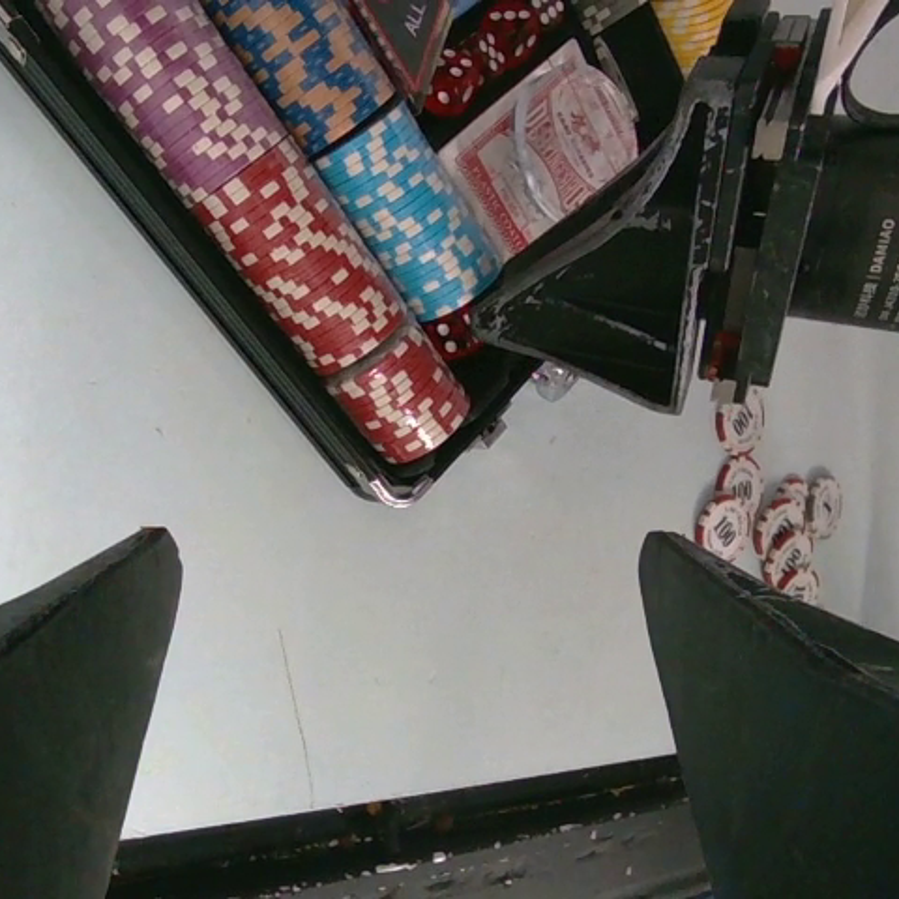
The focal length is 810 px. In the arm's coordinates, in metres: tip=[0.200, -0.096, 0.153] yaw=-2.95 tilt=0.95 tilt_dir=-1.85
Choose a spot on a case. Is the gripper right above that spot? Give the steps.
Case: at (493, 373)
Going straight down, the gripper lands at: (168, 477)
Offset right in the picture ≈ 0.111 m
Offset up in the picture ≈ 0.036 m
Picture right, in the arm's axes = (cos(yaw), sin(yaw)) = (cos(-2.95), sin(-2.95)) = (-0.982, -0.190)
Picture up, in the arm's axes = (-sin(yaw), cos(yaw)) = (0.190, -0.982)
Move = offset right · picture right + offset up · picture up = 0.111 · (-0.982, -0.190) + 0.036 · (0.190, -0.982) = (-0.102, -0.056) m
Target = tip + move = (0.200, -0.096) + (-0.102, -0.056) = (0.098, -0.152) m
Length of the move = √((-0.102)² + (-0.056)²) = 0.116 m
Lined up (within 0.02 m)? 0.116 ≥ 0.02, so no
